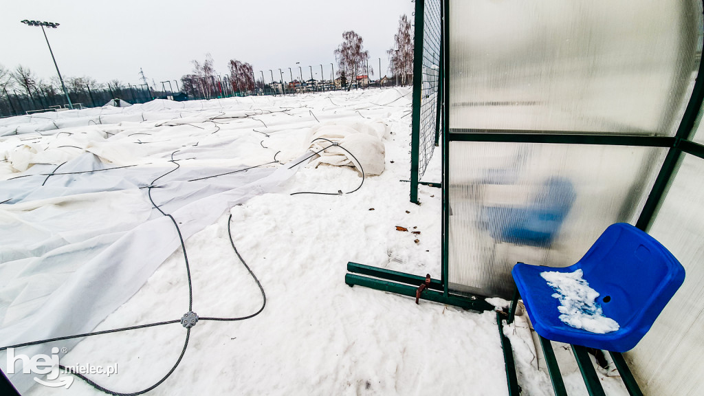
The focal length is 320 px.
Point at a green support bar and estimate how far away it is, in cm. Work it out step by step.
Position in the image: (425, 294)
Edge pixels: (345, 278), (493, 309)
Size in the image = sqrt((493 - 345)**2 + (309 - 278)**2) = 151 px
Actual size ~ 63.8 cm
Depth = focal length * actual size / size in the image = 320 * 63.8 / 151 = 135.2 cm
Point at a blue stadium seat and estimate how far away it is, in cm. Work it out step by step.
Position in the image: (617, 287)
Edge pixels: (529, 313), (680, 265)
Size in the image = sqrt((680 - 529)**2 + (313 - 265)**2) = 158 px
Actual size ~ 46.9 cm
Depth = focal length * actual size / size in the image = 320 * 46.9 / 158 = 95.0 cm
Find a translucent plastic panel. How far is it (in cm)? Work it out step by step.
Position in the image: (537, 205)
Edge pixels: (450, 236), (664, 154)
Size in the image = sqrt((664 - 450)**2 + (236 - 154)**2) = 229 px
Actual size ~ 83.7 cm
Depth = focal length * actual size / size in the image = 320 * 83.7 / 229 = 117.0 cm
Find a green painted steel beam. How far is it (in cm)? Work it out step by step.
Position in the image: (557, 137)
Edge pixels: (449, 135), (674, 141)
Size in the image = sqrt((674 - 449)**2 + (141 - 135)**2) = 225 px
Actual size ~ 75.1 cm
Depth = focal length * actual size / size in the image = 320 * 75.1 / 225 = 106.8 cm
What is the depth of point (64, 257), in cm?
150.8
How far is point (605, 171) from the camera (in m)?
1.072
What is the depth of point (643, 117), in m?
1.005
